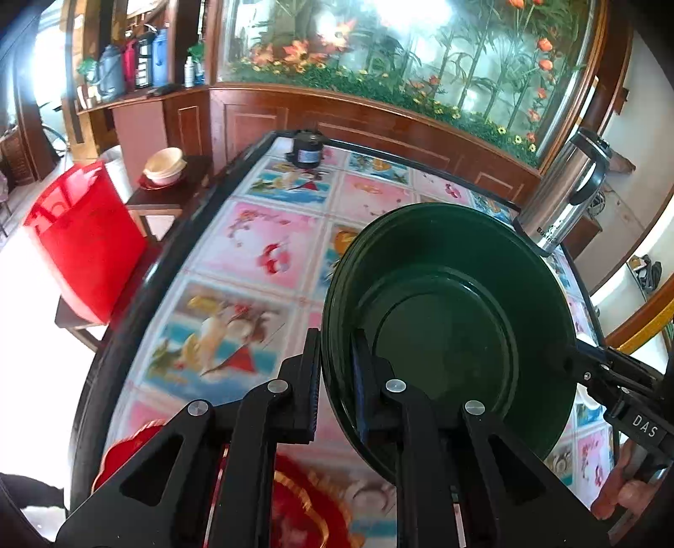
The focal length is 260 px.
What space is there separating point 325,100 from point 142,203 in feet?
2.797

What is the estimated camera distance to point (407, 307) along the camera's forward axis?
0.552 ft

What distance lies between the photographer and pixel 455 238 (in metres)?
0.165

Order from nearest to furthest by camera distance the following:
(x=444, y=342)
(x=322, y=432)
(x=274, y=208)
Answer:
(x=444, y=342)
(x=322, y=432)
(x=274, y=208)

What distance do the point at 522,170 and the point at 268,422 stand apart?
4.972 feet

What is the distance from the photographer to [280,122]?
1063 millimetres

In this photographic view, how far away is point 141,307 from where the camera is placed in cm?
22.5

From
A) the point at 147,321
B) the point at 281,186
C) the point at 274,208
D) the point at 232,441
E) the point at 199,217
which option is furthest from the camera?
the point at 281,186

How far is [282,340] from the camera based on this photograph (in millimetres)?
244

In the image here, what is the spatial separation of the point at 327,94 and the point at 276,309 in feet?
3.510

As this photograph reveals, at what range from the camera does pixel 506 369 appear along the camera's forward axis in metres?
0.154

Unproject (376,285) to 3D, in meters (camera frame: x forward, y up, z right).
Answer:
(0.164, -0.006, 0.027)

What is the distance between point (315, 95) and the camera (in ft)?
3.077

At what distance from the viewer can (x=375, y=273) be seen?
0.157 m

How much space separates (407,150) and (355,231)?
96.5 centimetres

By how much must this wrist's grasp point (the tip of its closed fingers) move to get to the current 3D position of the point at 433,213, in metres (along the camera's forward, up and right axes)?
(0.021, 0.074, 0.062)

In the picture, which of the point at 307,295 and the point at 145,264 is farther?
the point at 145,264

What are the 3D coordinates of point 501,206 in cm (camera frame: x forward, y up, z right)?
(52.8, 16.9, 41.1)

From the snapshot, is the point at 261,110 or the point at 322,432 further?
the point at 261,110

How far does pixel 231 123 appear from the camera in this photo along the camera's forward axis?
1072mm

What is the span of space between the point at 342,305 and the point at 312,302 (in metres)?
0.168

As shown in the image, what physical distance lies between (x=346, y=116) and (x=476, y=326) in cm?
112.9

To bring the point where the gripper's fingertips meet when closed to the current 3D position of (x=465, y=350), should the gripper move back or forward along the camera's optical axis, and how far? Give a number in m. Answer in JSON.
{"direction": "forward", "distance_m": 0.032}

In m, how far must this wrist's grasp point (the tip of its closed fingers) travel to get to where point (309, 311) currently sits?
0.142

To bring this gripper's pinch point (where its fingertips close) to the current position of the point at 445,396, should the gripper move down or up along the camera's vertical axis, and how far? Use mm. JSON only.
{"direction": "down", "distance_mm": 45}

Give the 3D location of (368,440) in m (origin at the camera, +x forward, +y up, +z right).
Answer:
(0.066, -0.049, 0.010)
